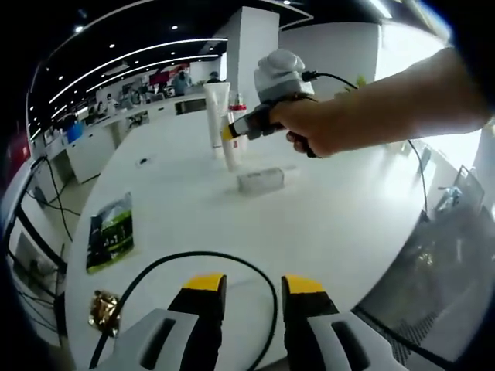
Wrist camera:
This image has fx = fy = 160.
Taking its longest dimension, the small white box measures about nine centimetres.
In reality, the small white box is four centimetres wide.
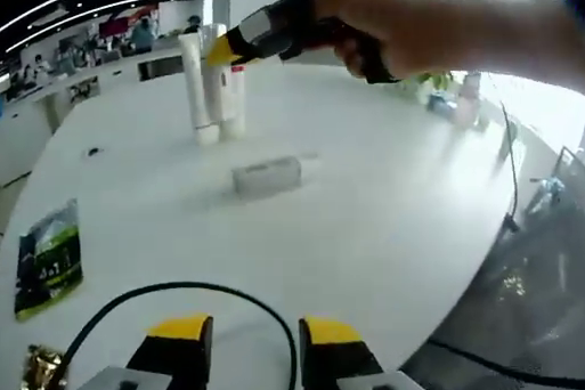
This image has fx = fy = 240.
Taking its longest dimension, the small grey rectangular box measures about eight centimetres.
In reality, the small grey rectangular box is four centimetres wide.
